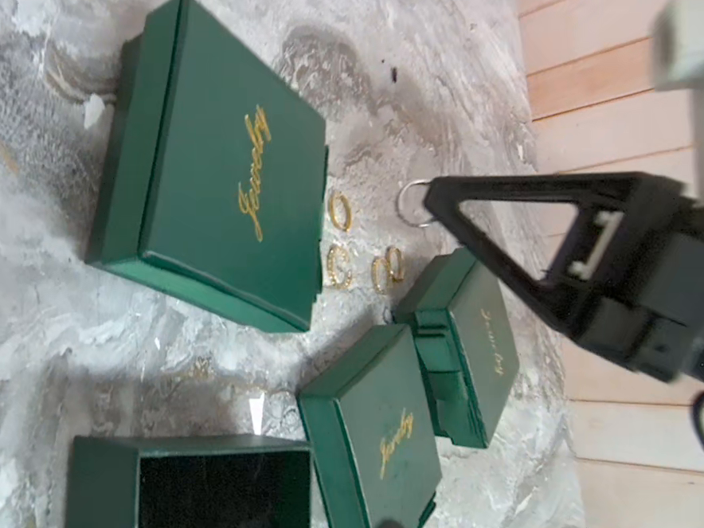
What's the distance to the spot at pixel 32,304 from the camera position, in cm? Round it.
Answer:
About 14 cm.
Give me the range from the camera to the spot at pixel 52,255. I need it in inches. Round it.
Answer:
About 6 in.
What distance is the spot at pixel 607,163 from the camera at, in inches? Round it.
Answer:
About 28 in.
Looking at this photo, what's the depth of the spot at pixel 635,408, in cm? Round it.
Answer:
About 73 cm.
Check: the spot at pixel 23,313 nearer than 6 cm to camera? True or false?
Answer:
False.
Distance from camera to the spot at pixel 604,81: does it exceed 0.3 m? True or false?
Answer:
True.
